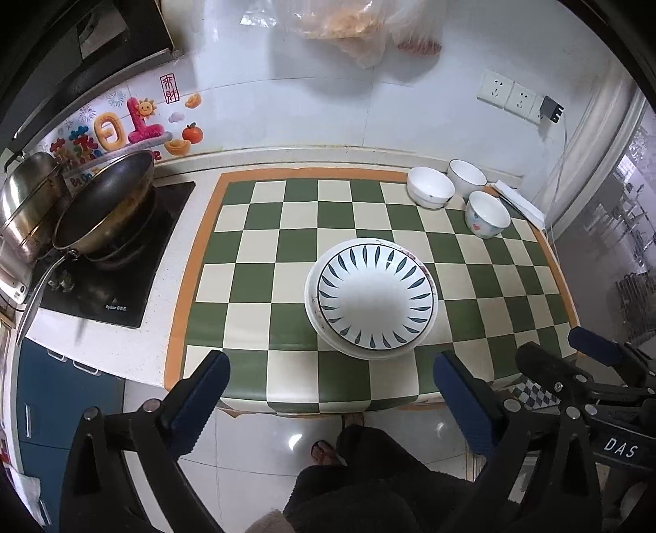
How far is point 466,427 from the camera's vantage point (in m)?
0.074

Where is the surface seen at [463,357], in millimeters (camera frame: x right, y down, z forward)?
(230, 136, 379)

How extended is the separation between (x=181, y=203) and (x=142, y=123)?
292 millimetres

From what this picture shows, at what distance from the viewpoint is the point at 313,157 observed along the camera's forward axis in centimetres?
61.4

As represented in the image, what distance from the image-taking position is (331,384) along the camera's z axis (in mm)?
355

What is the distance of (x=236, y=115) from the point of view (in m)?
0.498

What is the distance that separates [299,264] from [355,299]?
0.414 ft

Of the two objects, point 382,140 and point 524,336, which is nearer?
point 524,336

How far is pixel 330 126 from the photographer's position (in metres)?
0.546

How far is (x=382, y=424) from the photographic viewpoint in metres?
1.012

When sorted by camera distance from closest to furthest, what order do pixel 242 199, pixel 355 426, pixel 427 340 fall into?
pixel 427 340, pixel 242 199, pixel 355 426

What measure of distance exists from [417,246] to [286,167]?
15.35 inches

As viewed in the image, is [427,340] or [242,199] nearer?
[427,340]

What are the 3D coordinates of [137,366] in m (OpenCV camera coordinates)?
(-0.354, 0.158, 0.338)

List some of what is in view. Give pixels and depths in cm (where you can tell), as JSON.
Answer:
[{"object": "green checked mat", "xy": [263, 246], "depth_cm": 47.7}, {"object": "wok", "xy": [103, 205]}, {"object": "steel pot", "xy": [29, 201]}]

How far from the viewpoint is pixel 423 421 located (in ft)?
3.333

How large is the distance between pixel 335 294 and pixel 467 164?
1.815 feet

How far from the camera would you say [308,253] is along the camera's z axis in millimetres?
473
